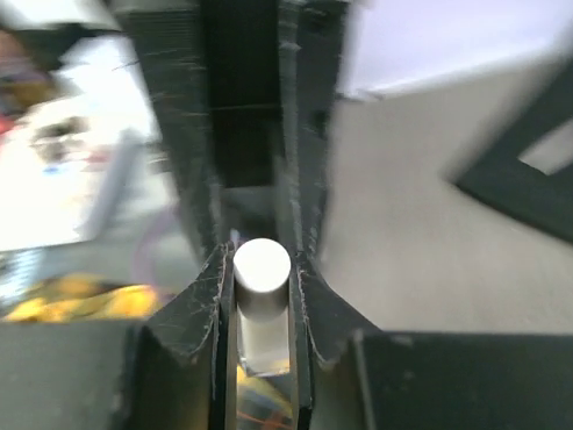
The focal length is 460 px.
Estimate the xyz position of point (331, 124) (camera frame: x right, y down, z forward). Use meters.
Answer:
(0.015, -0.030, 0.149)

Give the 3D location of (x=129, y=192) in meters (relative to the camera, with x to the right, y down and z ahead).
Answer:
(-0.250, -0.036, 0.719)

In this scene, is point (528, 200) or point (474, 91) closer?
point (528, 200)

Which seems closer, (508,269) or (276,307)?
(276,307)

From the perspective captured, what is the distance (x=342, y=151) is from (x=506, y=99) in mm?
217

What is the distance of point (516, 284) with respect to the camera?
44.2cm

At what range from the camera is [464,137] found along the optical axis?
0.566 metres

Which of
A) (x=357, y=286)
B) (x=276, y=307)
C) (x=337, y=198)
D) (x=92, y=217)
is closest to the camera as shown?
(x=276, y=307)

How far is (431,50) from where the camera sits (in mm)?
672

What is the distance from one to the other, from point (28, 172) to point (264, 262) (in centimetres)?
81.4

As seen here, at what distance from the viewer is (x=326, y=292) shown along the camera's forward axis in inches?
4.03

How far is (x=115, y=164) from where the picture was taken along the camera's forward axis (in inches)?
28.65

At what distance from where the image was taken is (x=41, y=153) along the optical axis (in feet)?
2.483

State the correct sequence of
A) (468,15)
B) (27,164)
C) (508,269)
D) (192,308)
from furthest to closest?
(27,164) → (468,15) → (508,269) → (192,308)

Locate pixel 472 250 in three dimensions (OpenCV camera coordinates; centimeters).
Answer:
(19.3, 3.7, 47.6)

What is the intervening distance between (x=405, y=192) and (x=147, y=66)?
0.452 meters

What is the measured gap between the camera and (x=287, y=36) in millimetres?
136

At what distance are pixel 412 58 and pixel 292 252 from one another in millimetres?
630

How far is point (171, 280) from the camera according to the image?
58.3cm

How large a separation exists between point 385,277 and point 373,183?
0.438 ft

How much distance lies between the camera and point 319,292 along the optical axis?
0.334 feet

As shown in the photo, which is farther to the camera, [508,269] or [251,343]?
[508,269]

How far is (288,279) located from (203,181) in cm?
5.2
